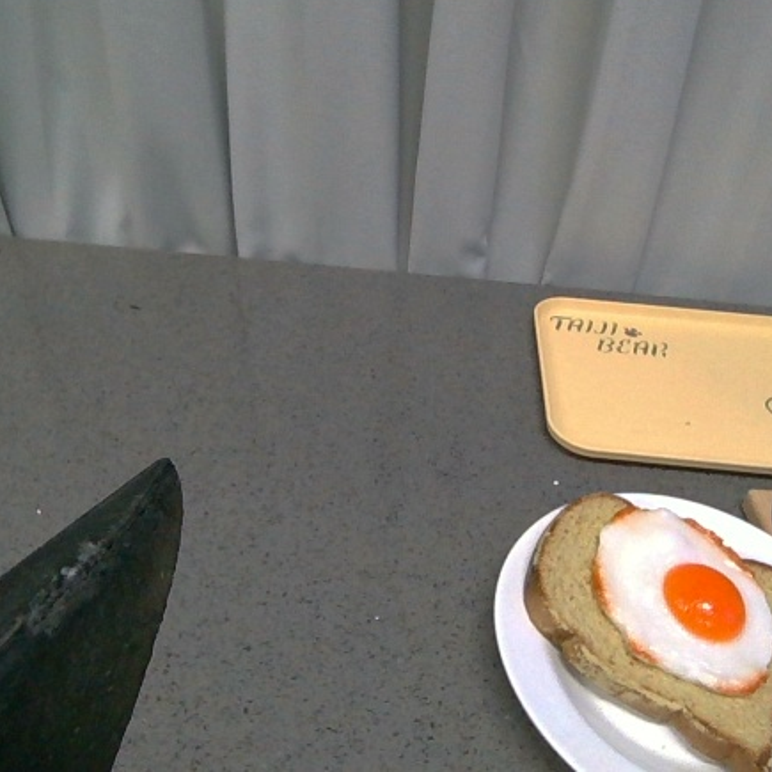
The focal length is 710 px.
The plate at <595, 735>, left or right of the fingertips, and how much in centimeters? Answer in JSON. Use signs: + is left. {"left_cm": -7.8}
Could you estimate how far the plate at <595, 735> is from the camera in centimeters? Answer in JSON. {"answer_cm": 32.9}
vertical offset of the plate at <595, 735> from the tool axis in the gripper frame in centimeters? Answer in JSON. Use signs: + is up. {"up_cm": -25.1}
